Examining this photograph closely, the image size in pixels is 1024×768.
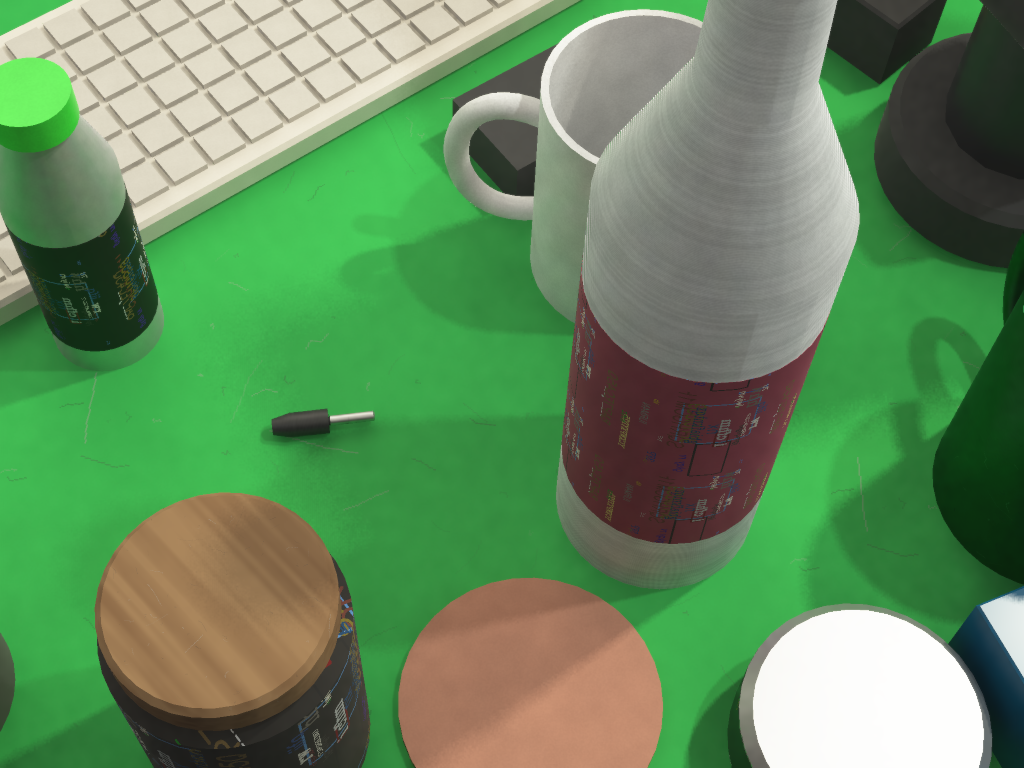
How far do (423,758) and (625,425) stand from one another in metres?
0.14

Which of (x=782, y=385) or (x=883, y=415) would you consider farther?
(x=883, y=415)

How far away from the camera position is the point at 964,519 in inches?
22.72

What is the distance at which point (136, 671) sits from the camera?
1.394 feet

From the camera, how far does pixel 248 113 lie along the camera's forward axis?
665 millimetres

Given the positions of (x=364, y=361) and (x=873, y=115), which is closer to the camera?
(x=364, y=361)

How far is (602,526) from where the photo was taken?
548 mm

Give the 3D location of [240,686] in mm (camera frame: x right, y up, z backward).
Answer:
(-75, -83, -424)

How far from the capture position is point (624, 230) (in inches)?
16.45

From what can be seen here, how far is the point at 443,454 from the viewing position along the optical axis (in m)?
0.60

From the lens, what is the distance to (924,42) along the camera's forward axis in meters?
0.71

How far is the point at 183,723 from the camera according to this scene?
427 millimetres

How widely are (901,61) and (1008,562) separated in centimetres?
25.1

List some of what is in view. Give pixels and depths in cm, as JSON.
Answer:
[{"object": "jar", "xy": [232, 639], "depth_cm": 43.0}, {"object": "bottle", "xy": [73, 222], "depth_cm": 53.5}]

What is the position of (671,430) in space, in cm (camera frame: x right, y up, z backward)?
(4.9, -1.4, -47.3)

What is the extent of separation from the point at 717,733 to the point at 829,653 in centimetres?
5.2

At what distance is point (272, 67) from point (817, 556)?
316 mm

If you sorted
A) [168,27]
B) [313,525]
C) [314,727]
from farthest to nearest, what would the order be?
[168,27], [313,525], [314,727]
